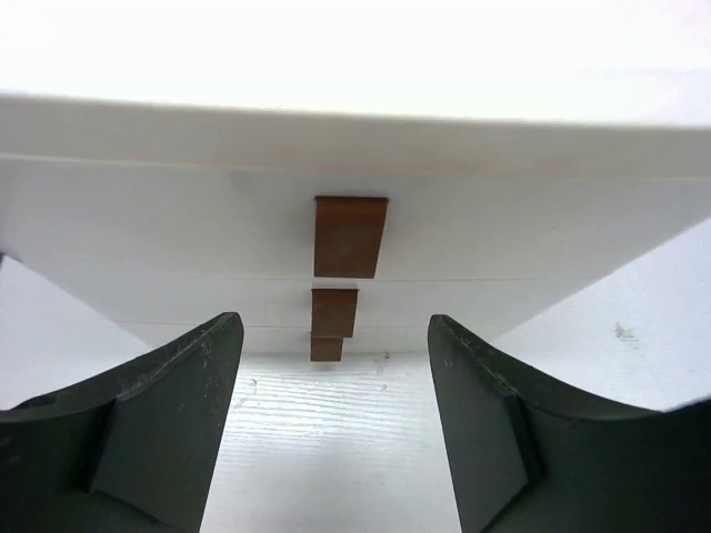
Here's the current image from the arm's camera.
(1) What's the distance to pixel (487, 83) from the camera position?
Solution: The camera is 0.094 m from pixel (487, 83).
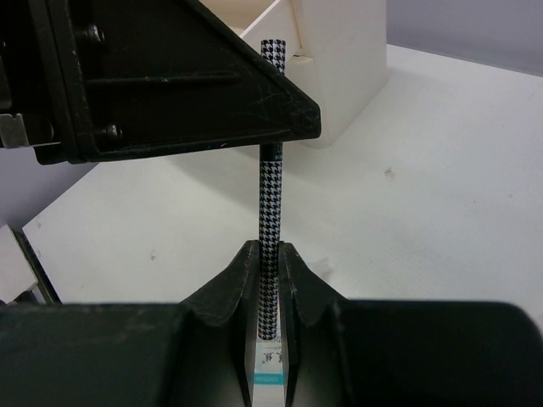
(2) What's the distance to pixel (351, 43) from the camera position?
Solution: The camera is 0.436 m from pixel (351, 43).
